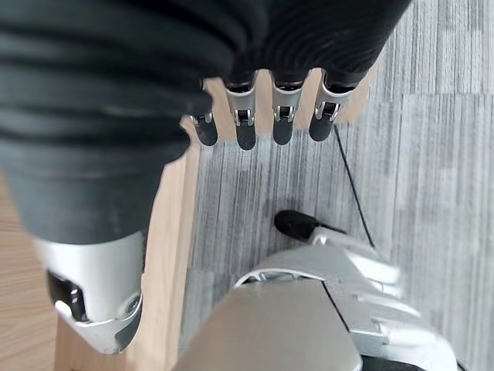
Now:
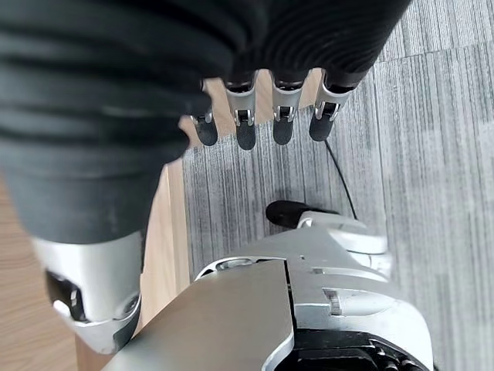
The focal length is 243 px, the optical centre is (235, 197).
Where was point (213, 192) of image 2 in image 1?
[224, 191]
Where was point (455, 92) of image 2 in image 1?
[476, 136]
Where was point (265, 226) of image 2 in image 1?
[271, 232]
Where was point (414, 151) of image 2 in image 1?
[429, 185]
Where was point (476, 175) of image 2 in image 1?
[485, 220]
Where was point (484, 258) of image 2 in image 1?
[480, 301]
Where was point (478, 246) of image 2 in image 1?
[476, 288]
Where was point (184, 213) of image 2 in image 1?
[192, 206]
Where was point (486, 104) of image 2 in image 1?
out of view
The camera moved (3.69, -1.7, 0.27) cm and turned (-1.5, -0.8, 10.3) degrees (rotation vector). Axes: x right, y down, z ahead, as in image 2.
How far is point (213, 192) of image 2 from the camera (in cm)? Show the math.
Match in image 1: (224, 191)
Lens distortion: small
Corrected for the turn = (224, 191) rotated by (1.5, 0.8, -10.3) degrees = (226, 186)
Parallax in x = 226 − 213 = 13 px
Pixels from centre = 226 − 235 = -9 px
Depth = (focal length × move right − pixels from centre × move ahead) / parallax = (243 × 3.69 − (-9) × 0.27) / 13 = (896.67 − (-2.43)) / 13 = 899.1 / 13 = 69.2 cm
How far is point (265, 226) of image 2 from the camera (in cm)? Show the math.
Match in image 1: (271, 232)
Lens distortion: small
Corrected for the turn = (271, 232) rotated by (1.5, 0.8, -10.3) degrees = (279, 218)
Parallax in x = 279 − 265 = 14 px
Pixels from centre = 279 − 235 = 44 px
Depth = (focal length × move right − pixels from centre × move ahead) / parallax = (243 × 3.69 − 44 × 0.27) / 14 = (896.67 − 11.88) / 14 = 884.79 / 14 = 63.2 cm
